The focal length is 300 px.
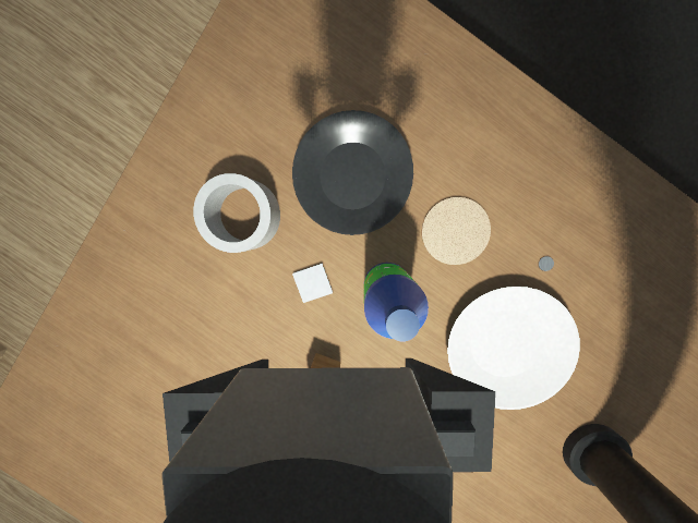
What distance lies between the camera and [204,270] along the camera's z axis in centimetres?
45.7

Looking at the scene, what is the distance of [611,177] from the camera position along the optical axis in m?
0.414

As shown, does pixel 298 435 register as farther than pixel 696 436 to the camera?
No

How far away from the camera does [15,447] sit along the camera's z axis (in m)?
0.510

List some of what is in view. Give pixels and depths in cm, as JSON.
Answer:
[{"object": "plate", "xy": [352, 172], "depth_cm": 42.5}, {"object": "tile", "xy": [312, 282], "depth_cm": 44.6}, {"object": "coin", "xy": [545, 264], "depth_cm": 43.1}, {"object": "coaster", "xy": [456, 231], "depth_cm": 42.9}, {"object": "bottle", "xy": [393, 298], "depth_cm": 29.6}]

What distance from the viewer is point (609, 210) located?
420 millimetres

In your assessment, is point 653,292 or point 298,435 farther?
point 653,292

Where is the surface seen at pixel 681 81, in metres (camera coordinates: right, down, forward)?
(0.508, -0.276, 0.461)

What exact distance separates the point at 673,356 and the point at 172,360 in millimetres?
756

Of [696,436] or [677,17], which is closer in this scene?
[677,17]

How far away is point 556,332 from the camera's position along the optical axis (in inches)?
17.00

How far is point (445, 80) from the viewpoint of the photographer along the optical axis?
1.340 ft

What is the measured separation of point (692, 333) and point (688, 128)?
1.170ft

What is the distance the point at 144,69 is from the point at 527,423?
1.471m

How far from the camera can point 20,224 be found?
1.139 metres

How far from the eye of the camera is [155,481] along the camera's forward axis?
506 mm

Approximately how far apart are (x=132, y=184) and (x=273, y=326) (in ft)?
0.970

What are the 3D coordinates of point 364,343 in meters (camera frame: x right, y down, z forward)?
(0.024, 0.126, 0.460)
